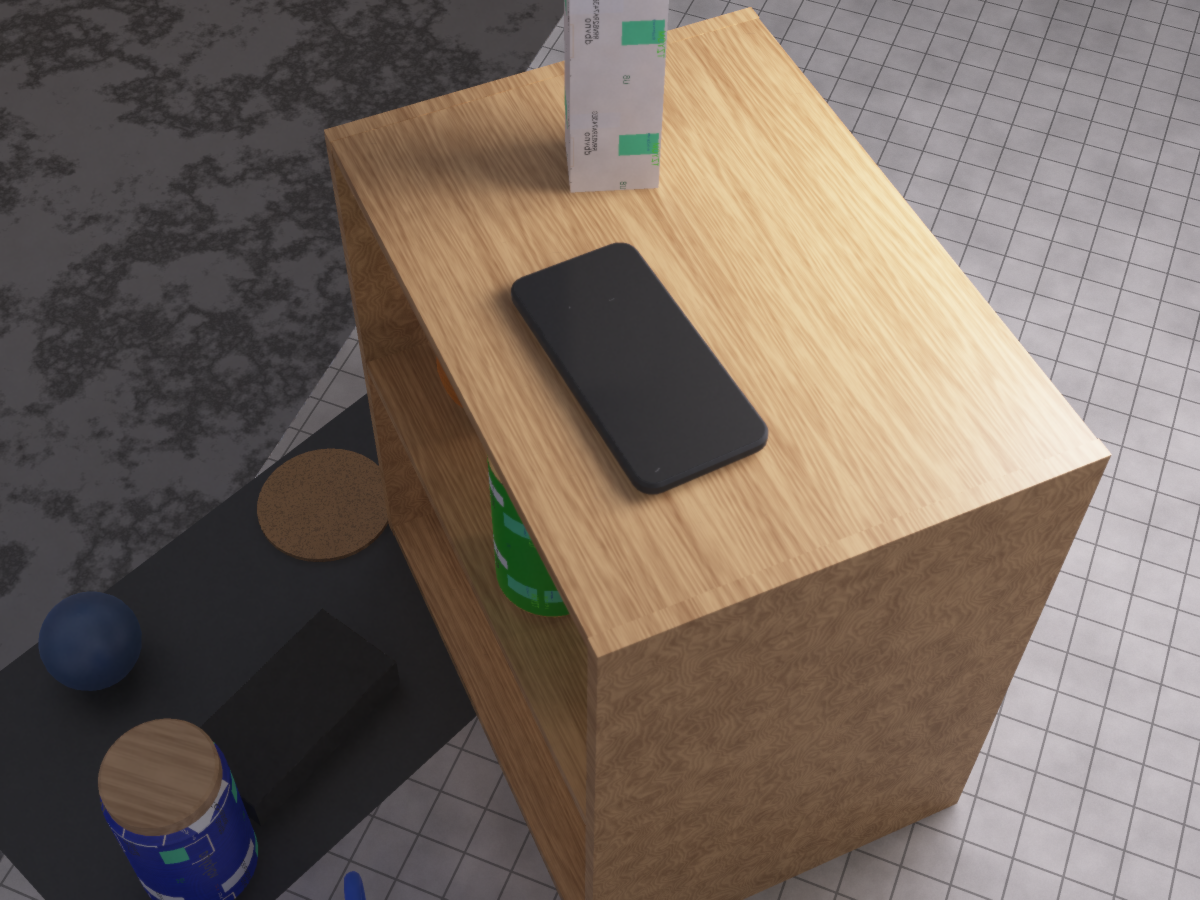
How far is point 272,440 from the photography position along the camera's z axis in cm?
235.0

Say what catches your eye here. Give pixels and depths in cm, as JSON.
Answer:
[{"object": "coaster", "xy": [323, 505], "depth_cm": 119.3}, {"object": "phone", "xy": [638, 368], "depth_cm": 77.2}]

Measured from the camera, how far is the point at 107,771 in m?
0.92

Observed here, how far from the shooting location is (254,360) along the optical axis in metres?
2.44

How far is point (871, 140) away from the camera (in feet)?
4.74

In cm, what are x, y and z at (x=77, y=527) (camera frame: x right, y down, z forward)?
(-73.2, 10.9, 225.5)

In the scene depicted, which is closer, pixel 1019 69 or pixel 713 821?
pixel 713 821

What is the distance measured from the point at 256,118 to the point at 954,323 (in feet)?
7.12

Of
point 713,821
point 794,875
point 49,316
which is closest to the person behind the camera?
point 713,821

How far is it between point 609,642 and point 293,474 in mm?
574

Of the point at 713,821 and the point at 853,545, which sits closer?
the point at 853,545

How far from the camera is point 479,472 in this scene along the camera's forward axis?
38.36 inches

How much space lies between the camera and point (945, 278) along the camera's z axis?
82.1 centimetres

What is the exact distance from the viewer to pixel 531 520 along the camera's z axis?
728 millimetres

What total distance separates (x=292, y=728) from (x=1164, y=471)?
26.57 inches

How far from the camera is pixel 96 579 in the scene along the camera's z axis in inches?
86.75

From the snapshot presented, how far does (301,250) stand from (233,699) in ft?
5.27

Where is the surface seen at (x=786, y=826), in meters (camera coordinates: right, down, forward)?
(0.110, 0.222, 0.950)
